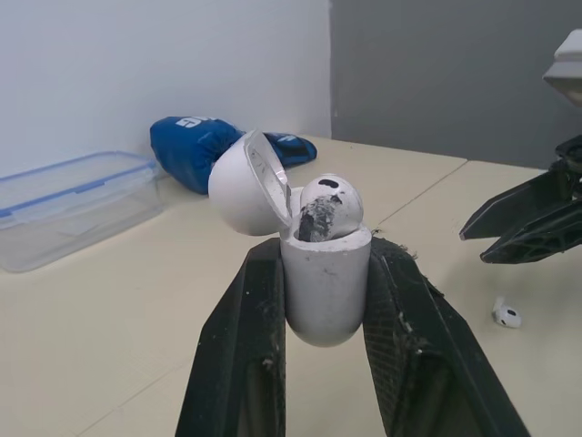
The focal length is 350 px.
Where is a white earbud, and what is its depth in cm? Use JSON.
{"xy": [506, 316], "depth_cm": 24.2}
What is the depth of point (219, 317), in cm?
6.4
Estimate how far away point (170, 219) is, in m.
0.483
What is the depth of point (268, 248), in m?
0.080
